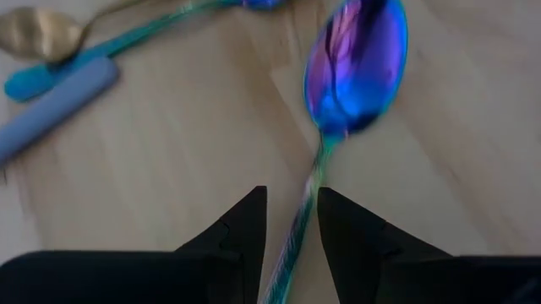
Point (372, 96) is 0.6 inches above the table.
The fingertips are 0.6 inches off the table.
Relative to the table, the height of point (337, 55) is 1.0 inches.
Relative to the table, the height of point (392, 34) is 1.0 inches.
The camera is 5.0 inches above the table.
